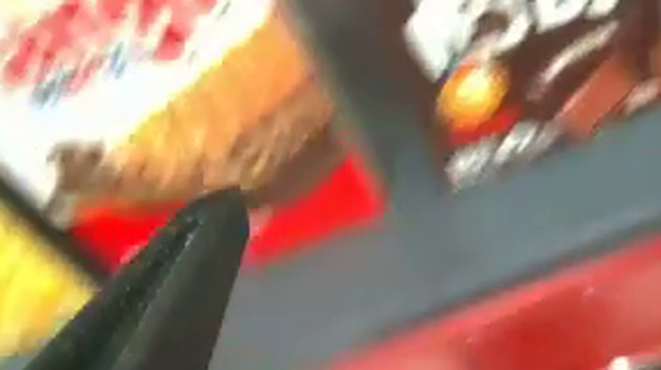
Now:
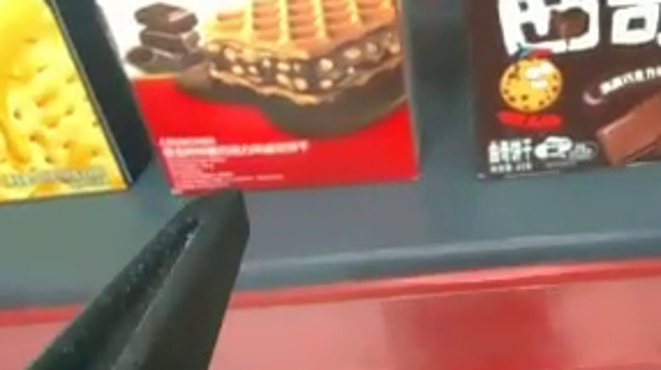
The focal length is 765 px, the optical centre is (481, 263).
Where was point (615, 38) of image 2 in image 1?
[544, 21]
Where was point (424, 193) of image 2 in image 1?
[398, 229]
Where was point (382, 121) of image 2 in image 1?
[328, 177]
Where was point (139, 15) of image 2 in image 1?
[52, 156]
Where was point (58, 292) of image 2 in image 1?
out of view
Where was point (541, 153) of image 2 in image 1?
[502, 158]
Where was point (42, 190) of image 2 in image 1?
[26, 337]
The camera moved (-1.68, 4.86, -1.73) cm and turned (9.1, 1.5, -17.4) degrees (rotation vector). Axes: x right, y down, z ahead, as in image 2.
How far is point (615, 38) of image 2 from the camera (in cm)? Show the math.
In image 1: (544, 21)
Lens distortion: small
Corrected for the turn = (544, 21) rotated by (-9.1, -1.5, 17.4) degrees = (571, 173)
Disparity in y = 173 - 38 = 135 px
Pixels from centre = 173 - 263 = -90 px
Depth = (focal length * move down - pixels from centre * move ahead) / disparity = (765 * 4.86 - (-90) * (-1.73)) / 135 = (3717.9 - 155.7) / 135 = 3562.2 / 135 = 26.4 cm
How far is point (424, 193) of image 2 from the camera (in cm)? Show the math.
In image 1: (398, 229)
Lens distortion: small
Corrected for the turn = (398, 229) rotated by (-9.1, -1.5, 17.4) degrees = (373, 323)
Disparity in y = 323 - 193 = 130 px
Pixels from centre = 323 - 263 = 60 px
Depth = (focal length * move down - pixels from centre * move ahead) / disparity = (765 * 4.86 - 60 * (-1.73)) / 130 = (3717.9 - (-103.8)) / 130 = 3821.7 / 130 = 29.4 cm
